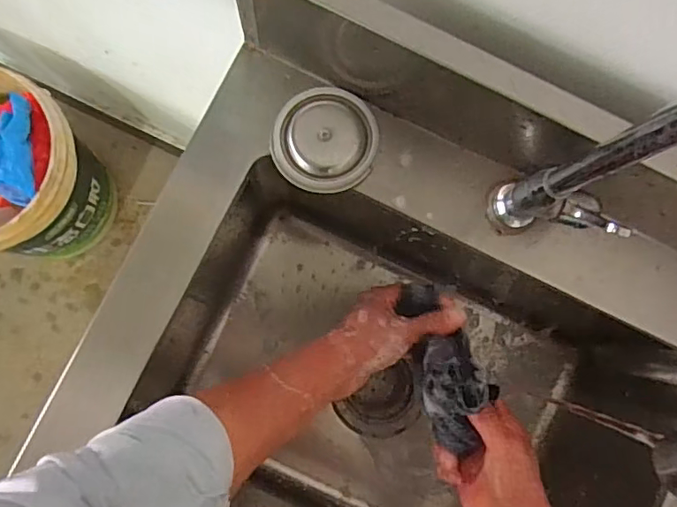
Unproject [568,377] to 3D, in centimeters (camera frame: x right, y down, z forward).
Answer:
(26.1, 14.1, 60.2)

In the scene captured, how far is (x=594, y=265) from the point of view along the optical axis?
43.5 cm

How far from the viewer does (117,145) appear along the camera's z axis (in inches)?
47.45

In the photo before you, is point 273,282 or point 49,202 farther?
point 49,202

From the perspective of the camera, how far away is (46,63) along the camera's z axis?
97.3 centimetres

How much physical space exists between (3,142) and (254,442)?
70.0cm

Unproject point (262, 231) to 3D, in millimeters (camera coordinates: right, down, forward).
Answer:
(-85, -24, 599)

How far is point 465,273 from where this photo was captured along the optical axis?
0.61 meters

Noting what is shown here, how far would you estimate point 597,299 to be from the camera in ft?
1.42

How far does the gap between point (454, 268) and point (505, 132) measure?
227mm

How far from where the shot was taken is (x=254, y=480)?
580 mm

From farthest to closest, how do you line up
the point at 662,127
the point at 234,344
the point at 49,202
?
the point at 49,202 → the point at 234,344 → the point at 662,127

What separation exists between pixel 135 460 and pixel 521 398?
46.5 cm

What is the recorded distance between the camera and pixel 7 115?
31.81 inches

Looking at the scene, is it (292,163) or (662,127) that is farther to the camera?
(292,163)

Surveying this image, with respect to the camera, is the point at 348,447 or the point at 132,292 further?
the point at 348,447

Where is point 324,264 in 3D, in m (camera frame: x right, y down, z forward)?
(-0.016, 0.013, 0.610)

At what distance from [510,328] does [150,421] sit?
436 millimetres

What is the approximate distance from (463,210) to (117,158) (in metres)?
1.01

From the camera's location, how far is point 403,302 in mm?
464

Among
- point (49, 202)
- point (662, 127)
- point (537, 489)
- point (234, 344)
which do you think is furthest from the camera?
point (49, 202)

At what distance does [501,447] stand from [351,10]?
0.33 m

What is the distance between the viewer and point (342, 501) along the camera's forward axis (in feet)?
1.91
